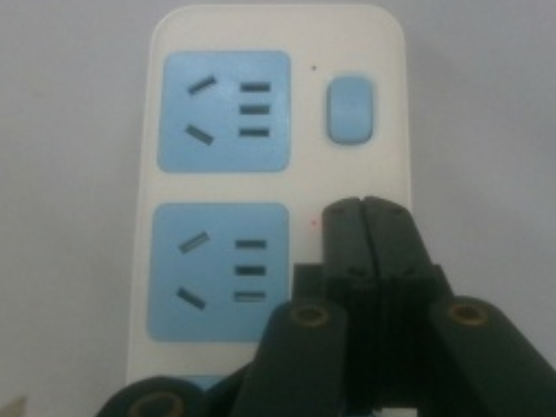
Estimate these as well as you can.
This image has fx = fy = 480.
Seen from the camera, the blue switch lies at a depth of 12.6 centimetres.
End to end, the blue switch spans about 1.9 centimetres.
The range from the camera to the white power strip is 12.3 centimetres.
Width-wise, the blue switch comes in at 1.2 centimetres.
